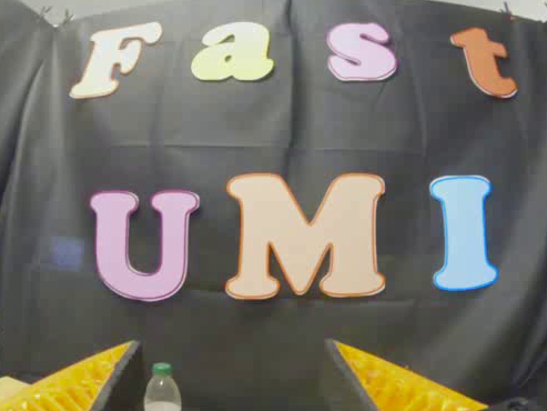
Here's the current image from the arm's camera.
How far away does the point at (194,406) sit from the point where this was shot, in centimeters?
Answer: Maybe 71.6 cm.
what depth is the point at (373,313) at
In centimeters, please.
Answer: 72.7 cm.
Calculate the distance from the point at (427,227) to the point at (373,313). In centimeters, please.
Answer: roughly 24.7 cm
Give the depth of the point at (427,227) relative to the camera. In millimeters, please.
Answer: About 760 mm from the camera.
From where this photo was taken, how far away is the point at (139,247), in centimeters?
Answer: About 79.6 cm from the camera.
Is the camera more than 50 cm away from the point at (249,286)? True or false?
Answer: true
